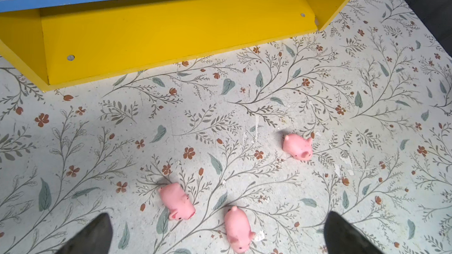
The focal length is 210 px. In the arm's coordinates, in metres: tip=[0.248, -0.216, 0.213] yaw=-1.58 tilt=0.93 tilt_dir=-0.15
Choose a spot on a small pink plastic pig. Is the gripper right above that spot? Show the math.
Small pink plastic pig: at (173, 196)
Spot straight below the gripper: (188, 219)
Offset right in the picture ≈ -0.018 m
Offset up in the picture ≈ 0.023 m
Picture right, in the arm's axes = (cos(yaw), sin(yaw)) = (cos(-1.58), sin(-1.58)) = (-0.009, -1.000)
Picture up, in the arm's axes = (-sin(yaw), cos(yaw)) = (1.000, -0.009)
Move = offset right * picture right + offset up * picture up = -0.018 * (-0.009, -1.000) + 0.023 * (1.000, -0.009) = (0.023, 0.018) m
Goal = tip + move = (0.248, -0.216) + (0.023, 0.018) = (0.271, -0.198) m
Distance to move = sqrt(0.023^2 + 0.018^2) = 0.029 m
Lined up (within 0.02 m)? 0.029 >= 0.02, so no
